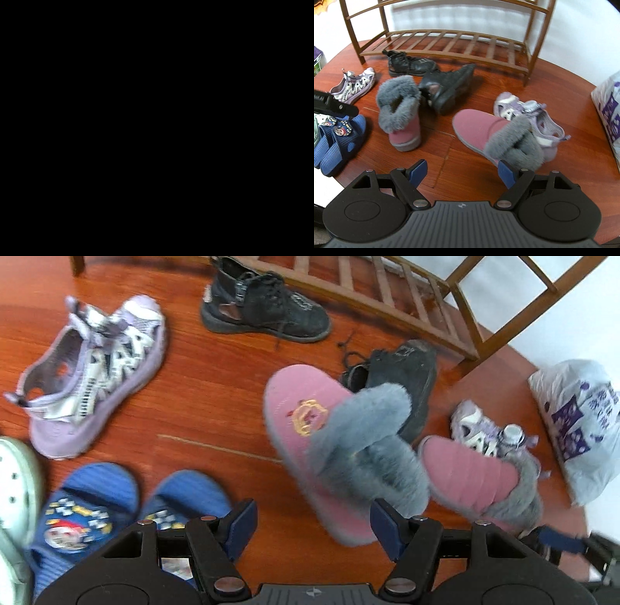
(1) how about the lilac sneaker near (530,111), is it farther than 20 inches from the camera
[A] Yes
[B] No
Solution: B
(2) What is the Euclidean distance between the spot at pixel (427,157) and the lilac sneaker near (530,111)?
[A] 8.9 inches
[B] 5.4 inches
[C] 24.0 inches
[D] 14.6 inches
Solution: A
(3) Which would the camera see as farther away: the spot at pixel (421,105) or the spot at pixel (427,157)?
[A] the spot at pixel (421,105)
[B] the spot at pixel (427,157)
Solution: A
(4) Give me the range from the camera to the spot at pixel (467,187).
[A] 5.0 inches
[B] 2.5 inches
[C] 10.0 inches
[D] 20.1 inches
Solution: C
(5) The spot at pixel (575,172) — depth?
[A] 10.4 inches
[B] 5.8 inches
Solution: A
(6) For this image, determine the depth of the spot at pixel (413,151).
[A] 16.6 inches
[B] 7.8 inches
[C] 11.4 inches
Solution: C
